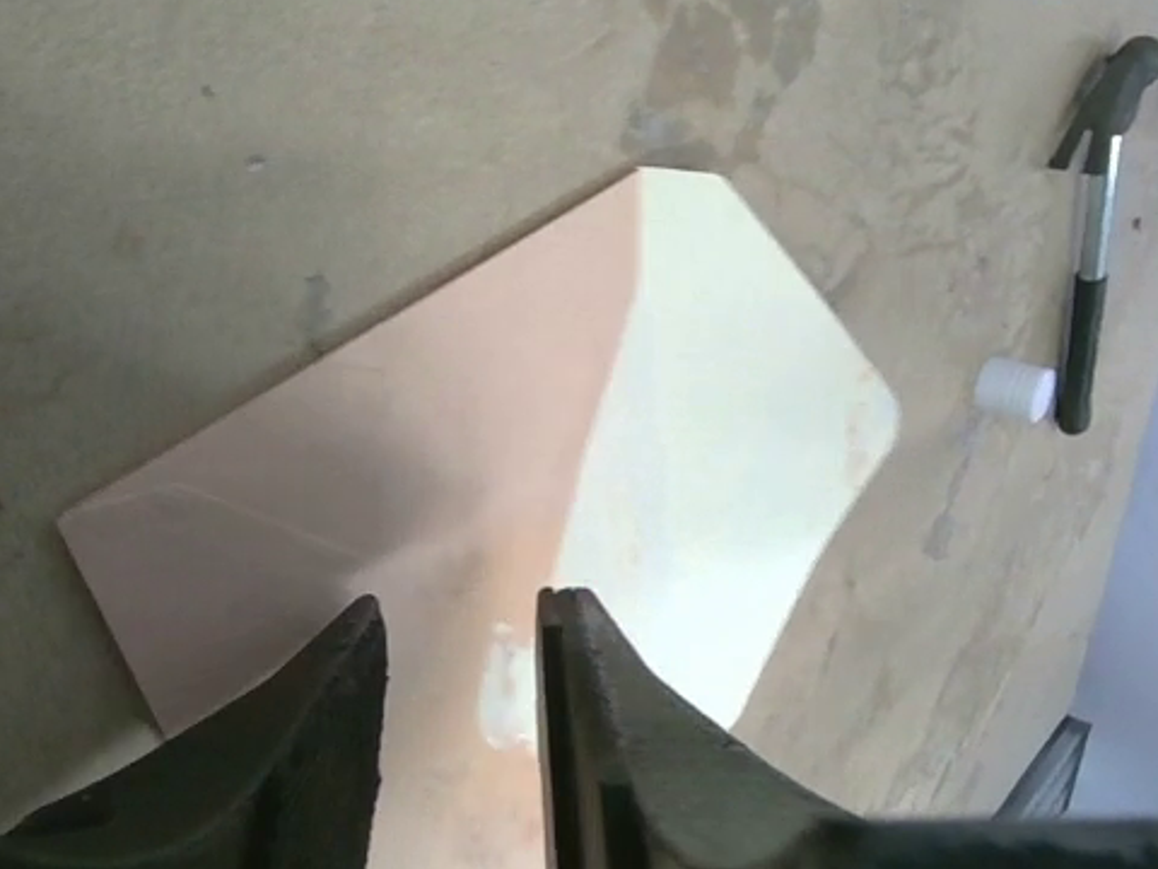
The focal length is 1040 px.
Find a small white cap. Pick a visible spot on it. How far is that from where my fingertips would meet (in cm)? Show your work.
Where the fingertips would meet: at (476, 604), depth ~ 14.8 cm
Small white cap: at (1016, 387), depth ~ 35.7 cm
Ahead = object depth - fingertip depth = 35.7 - 14.8 = 20.9 cm
Right of the fingertips ~ 17.6 cm
Down from the fingertips ~ -4.0 cm
Total distance = sqrt(ahead**2 + right**2 + down**2) = sqrt(20.9**2 + 17.6**2 + (-4.0)**2) = 27.6 cm
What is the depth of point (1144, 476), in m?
0.67
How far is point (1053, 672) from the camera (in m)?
0.62
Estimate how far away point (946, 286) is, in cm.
31.5
